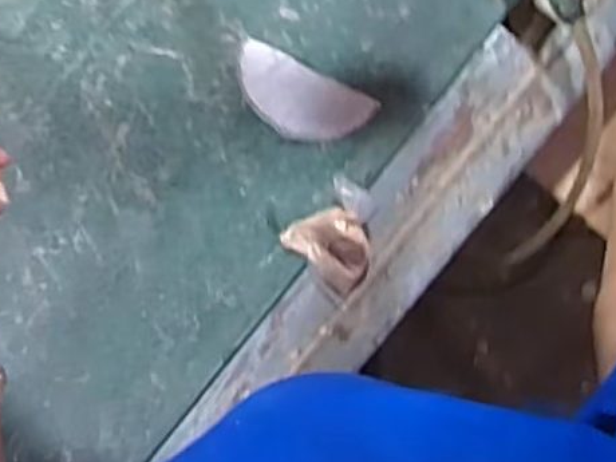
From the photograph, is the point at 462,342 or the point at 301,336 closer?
the point at 301,336

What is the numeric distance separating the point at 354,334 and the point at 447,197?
13.5 centimetres

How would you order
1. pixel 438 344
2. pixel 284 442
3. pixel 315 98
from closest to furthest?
1. pixel 284 442
2. pixel 315 98
3. pixel 438 344

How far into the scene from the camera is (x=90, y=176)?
0.686 meters

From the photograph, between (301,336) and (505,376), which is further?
(505,376)

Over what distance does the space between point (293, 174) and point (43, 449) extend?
0.999ft

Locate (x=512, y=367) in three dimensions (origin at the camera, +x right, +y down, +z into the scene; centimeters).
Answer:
(33.2, 22.2, 134.6)

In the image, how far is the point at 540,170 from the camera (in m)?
0.796

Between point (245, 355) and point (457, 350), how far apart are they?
74.4 centimetres

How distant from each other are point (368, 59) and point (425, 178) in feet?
0.351

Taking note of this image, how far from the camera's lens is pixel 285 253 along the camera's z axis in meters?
0.677

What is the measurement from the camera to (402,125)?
2.242 ft

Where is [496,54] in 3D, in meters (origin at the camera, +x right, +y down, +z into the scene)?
(0.154, -0.144, 0.681)

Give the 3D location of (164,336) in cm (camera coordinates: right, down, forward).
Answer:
(-11.7, 8.6, 68.2)

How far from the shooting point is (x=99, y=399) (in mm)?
681

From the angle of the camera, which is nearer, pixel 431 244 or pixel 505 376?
pixel 431 244

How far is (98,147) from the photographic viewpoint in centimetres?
68.6

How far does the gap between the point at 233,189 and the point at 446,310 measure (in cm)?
74.8

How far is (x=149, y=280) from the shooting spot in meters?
0.683

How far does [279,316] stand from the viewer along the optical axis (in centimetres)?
68.0

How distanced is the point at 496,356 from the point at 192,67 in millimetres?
848

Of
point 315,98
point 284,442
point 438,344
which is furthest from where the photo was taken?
point 438,344

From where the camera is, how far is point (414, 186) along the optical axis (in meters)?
0.682
